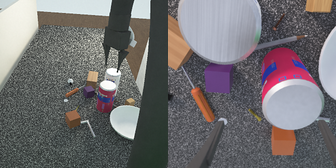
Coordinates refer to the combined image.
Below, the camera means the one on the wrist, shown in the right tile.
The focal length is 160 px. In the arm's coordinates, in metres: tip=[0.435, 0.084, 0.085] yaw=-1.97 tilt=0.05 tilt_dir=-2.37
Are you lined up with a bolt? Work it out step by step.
Bolt: pixel (278, 22)
Going straight down, the gripper lands at: (264, 50)
Gap right in the picture: about 0.022 m
Gap up in the picture: about 0.042 m
Picture right, in the arm's axes = (cos(yaw), sin(yaw)) = (cos(-1.97), sin(-1.97)) = (-0.389, -0.921)
Picture up, in the arm's axes = (-sin(yaw), cos(yaw)) = (0.921, -0.389)
Move = gap right * picture right + gap up * picture up = 0.022 * (-0.389, -0.921) + 0.042 * (0.921, -0.389) = (0.030, -0.037) m
Goal = tip + move = (0.435, 0.084) + (0.030, -0.037) = (0.465, 0.047) m
Distance to move = sqrt(0.030^2 + (-0.037)^2) = 0.048 m
Lined up (within 0.02 m)? 0.048 >= 0.02, so no
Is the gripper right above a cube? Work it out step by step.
Cube: pixel (219, 78)
Going straight down, the gripper lands at: (264, 50)
Gap right in the picture: about -0.071 m
Gap up in the picture: about -0.030 m
Picture right, in the arm's axes = (cos(yaw), sin(yaw)) = (cos(-1.97), sin(-1.97)) = (-0.389, -0.921)
Picture up, in the arm's axes = (-sin(yaw), cos(yaw)) = (0.921, -0.389)
Move = gap right * picture right + gap up * picture up = -0.071 * (-0.389, -0.921) + (-0.030) * (0.921, -0.389) = (0.000, 0.077) m
Goal = tip + move = (0.435, 0.084) + (0.000, 0.077) = (0.435, 0.161) m
Distance to move = sqrt(0.000^2 + 0.077^2) = 0.077 m
Lined up (within 0.02 m)? 0.077 >= 0.02, so no
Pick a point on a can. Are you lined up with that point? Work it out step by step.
Can: pixel (289, 91)
Going straight down, the gripper lands at: (264, 50)
Gap right in the picture: about 0.021 m
Gap up in the picture: about -0.006 m
Picture right, in the arm's axes = (cos(yaw), sin(yaw)) = (cos(-1.97), sin(-1.97)) = (-0.389, -0.921)
Picture up, in the arm's axes = (-sin(yaw), cos(yaw)) = (0.921, -0.389)
Move = gap right * picture right + gap up * picture up = 0.021 * (-0.389, -0.921) + (-0.006) * (0.921, -0.389) = (-0.014, -0.017) m
Goal = tip + move = (0.435, 0.084) + (-0.014, -0.017) = (0.421, 0.067) m
Distance to move = sqrt((-0.014)^2 + (-0.017)^2) = 0.022 m
Lined up (within 0.02 m)? 0.022 >= 0.02, so no
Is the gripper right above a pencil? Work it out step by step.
Pencil: pixel (279, 42)
Going straight down, the gripper lands at: (264, 50)
Gap right in the picture: about 0.022 m
Gap up in the picture: about 0.014 m
Picture right, in the arm's axes = (cos(yaw), sin(yaw)) = (cos(-1.97), sin(-1.97)) = (-0.389, -0.921)
Picture up, in the arm's axes = (-sin(yaw), cos(yaw)) = (0.921, -0.389)
Move = gap right * picture right + gap up * picture up = 0.022 * (-0.389, -0.921) + 0.014 * (0.921, -0.389) = (0.004, -0.026) m
Goal = tip + move = (0.435, 0.084) + (0.004, -0.026) = (0.439, 0.058) m
Distance to move = sqrt(0.004^2 + (-0.026)^2) = 0.026 m
Lined up (within 0.02 m)? 0.026 >= 0.02, so no
